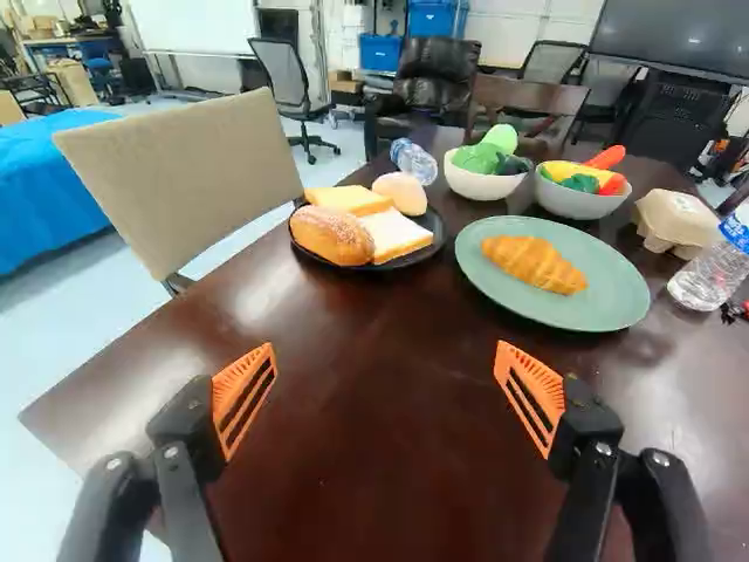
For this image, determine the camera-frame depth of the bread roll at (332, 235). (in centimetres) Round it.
35 cm.
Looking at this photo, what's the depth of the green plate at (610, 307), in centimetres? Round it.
35 cm.
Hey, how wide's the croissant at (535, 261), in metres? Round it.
0.06 m.
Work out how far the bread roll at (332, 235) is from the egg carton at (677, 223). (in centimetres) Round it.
54 cm.
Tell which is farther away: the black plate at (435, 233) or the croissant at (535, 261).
The black plate.
